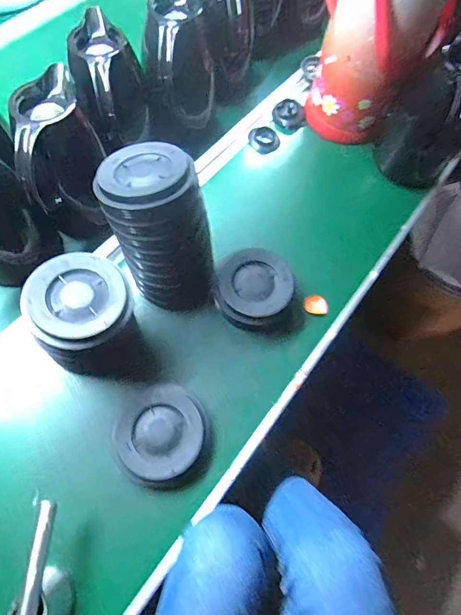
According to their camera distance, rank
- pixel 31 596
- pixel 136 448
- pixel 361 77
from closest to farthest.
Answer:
pixel 31 596, pixel 136 448, pixel 361 77

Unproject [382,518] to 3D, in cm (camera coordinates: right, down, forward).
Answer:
(62.3, 86.2, 153.3)

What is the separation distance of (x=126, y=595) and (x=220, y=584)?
15.8cm

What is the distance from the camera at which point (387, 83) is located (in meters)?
0.62

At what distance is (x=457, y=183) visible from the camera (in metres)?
1.16

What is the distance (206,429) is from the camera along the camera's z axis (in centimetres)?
49.0

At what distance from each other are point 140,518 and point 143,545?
31 mm

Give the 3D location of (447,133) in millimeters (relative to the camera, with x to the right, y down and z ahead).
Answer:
(339, -271, 583)

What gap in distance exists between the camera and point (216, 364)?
54.6 cm

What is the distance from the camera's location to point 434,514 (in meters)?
1.41

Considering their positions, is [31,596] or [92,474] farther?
[92,474]

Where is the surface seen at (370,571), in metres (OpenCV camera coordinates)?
(0.138, 0.261, 0.370)

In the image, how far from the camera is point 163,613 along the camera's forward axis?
0.38 meters

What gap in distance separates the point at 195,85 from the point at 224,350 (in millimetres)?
449

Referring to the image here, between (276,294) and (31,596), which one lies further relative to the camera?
(276,294)

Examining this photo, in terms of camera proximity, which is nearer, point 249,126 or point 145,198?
point 145,198

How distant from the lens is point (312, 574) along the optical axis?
0.38 m

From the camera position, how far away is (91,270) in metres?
0.45

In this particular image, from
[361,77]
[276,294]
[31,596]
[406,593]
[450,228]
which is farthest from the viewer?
[406,593]

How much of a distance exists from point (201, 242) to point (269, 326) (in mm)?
161

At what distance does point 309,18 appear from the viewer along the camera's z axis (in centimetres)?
78.1

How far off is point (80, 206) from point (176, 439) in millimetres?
361

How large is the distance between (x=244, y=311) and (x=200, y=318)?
0.226 ft
